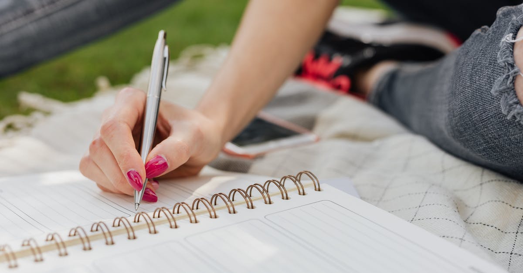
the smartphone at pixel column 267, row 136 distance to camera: 71.2 cm
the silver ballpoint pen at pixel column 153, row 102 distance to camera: 52.5 cm
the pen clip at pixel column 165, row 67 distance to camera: 54.6 cm
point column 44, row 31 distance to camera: 76.3 cm
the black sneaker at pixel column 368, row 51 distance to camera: 91.7 cm
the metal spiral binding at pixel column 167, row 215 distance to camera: 45.8 cm
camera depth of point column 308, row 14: 68.2 cm
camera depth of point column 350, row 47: 95.6 cm
